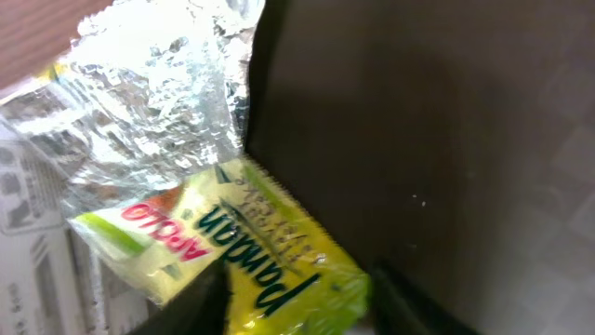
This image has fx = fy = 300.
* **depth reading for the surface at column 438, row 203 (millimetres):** 91
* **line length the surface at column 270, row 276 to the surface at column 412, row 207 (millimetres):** 51
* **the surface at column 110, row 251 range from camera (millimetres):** 89
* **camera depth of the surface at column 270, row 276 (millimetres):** 99
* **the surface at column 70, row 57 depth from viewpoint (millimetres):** 92
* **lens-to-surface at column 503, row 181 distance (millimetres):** 86
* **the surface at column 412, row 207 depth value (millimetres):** 93
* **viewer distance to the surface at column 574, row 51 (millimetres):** 81
